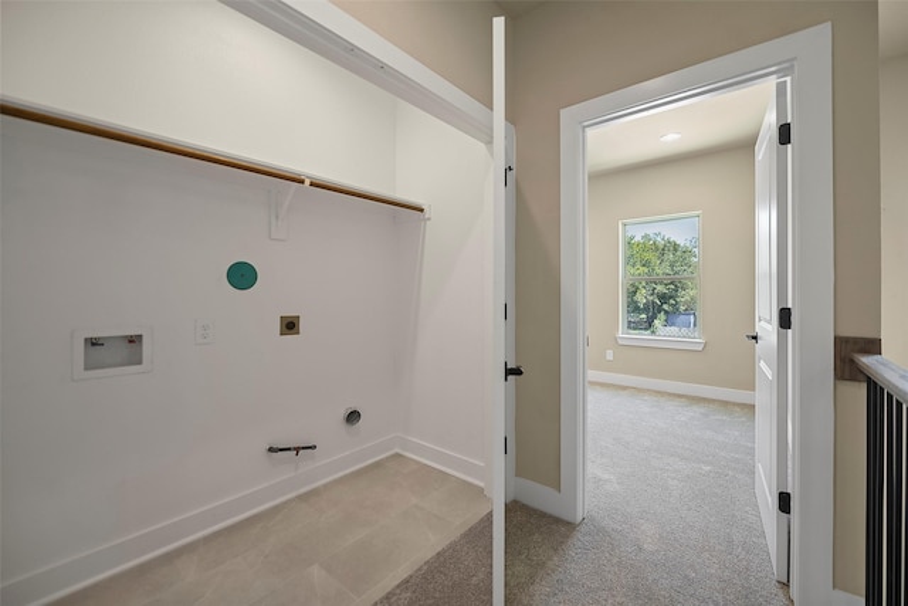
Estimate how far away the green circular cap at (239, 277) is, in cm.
198.3
